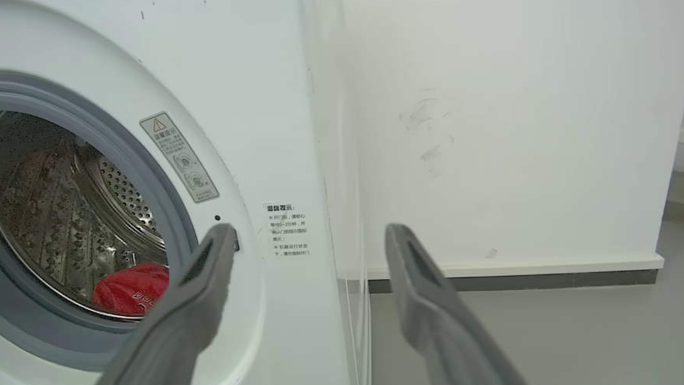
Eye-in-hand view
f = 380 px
Input: How far are the surface at (549, 171) and the surface at (68, 212) from each other? (in cm) Use a full sentence.
Output: The real-world distance between the surface at (549, 171) and the surface at (68, 212) is approximately 96.9 cm.
Input: How far is the surface at (491, 284) located from the surface at (29, 16)? (in cm) Use a full sentence.
Output: A straight line from the surface at (491, 284) to the surface at (29, 16) would be 102.8 cm long.
Input: Along the viewing direction, how far away is the surface at (238, 173)? (in cm) Use a full sentence.
Output: The surface at (238, 173) is at a depth of 29.1 cm.
Input: If I'm looking through this camera, how far away is the surface at (276, 362)? (in cm) Use a full sentence.
Output: The distance between the lens and the surface at (276, 362) is 35.9 cm.
Input: how far away is the surface at (68, 212) from the camera in this shot
(in cm) Use a full sentence.
Output: The camera sees the surface at (68, 212) at a depth of 60.3 cm.
Input: Camera-to-surface at (491, 284) range? (in cm) Use a full sentence.
Output: The surface at (491, 284) appears at a camera distance of 100.0 cm.
